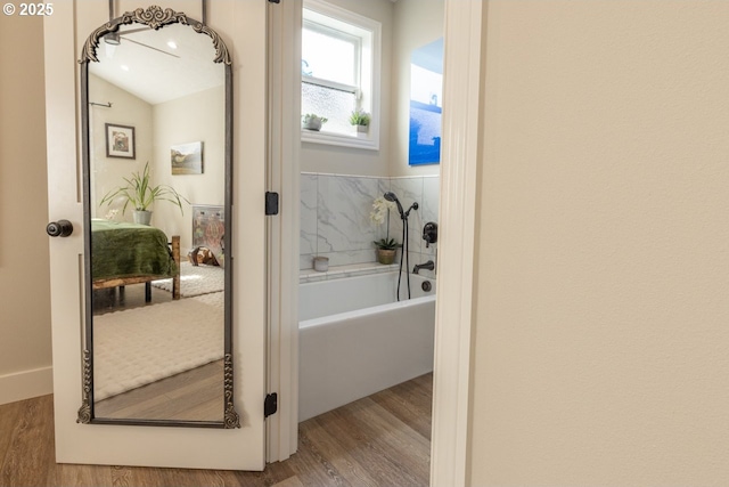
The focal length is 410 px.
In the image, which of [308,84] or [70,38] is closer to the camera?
[70,38]

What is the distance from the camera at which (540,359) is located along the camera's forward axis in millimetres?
696

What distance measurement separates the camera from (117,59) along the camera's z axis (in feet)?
4.75

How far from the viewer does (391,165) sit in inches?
136

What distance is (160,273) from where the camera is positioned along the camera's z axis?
1587 mm

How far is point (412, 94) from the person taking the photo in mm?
3207

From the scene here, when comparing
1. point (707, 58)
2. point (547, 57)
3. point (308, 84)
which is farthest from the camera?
point (308, 84)

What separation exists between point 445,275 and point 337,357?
1.31m

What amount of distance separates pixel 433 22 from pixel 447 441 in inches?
119

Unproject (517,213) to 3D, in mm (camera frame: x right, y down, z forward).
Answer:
(269, -52, 714)

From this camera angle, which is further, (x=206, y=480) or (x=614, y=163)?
(x=206, y=480)

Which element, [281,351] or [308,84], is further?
[308,84]

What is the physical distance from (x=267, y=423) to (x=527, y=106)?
1464mm

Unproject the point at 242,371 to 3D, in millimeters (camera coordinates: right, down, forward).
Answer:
(-460, 479, 1529)

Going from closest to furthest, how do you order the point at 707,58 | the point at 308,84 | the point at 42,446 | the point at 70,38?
the point at 707,58
the point at 70,38
the point at 42,446
the point at 308,84

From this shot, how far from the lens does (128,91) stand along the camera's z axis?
148cm

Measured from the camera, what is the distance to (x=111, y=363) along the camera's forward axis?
154 cm

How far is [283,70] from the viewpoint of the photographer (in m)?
1.50

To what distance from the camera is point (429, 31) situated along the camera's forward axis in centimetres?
307

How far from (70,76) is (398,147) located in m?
2.37

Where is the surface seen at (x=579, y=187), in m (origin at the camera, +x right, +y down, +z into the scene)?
(0.33, -0.09, 0.63)

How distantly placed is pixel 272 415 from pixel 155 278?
0.71m

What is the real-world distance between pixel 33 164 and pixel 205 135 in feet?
3.94
